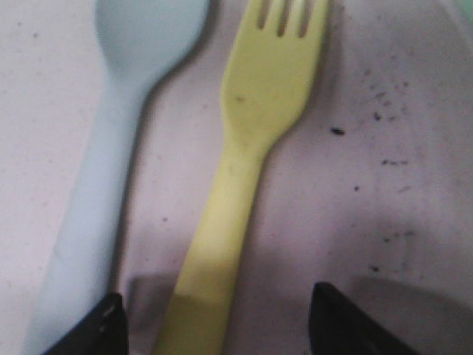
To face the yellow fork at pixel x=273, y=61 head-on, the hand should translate 1.4 cm right and 6.4 cm up.
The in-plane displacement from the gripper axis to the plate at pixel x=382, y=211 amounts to 4.6 cm right and 2.3 cm up.
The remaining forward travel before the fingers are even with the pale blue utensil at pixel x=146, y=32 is 4.1 cm.
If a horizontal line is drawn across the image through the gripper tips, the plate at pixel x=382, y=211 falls above it.
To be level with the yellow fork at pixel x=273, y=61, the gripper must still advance 3.2 cm.
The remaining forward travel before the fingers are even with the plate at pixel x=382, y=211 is 2.1 cm.
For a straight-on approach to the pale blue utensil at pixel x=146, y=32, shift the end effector 2.3 cm left and 7.1 cm up.
